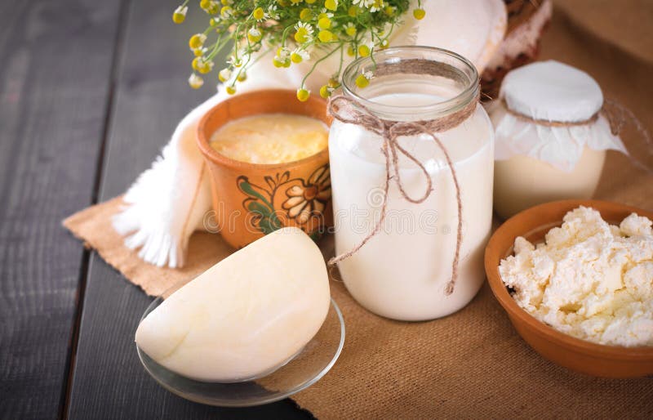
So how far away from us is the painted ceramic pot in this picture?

0.658m

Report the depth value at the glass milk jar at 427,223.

0.607m

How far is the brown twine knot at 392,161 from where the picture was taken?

0.590m

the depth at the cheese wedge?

0.581m

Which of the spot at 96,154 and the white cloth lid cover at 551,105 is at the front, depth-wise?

the white cloth lid cover at 551,105

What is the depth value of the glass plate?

0.597m

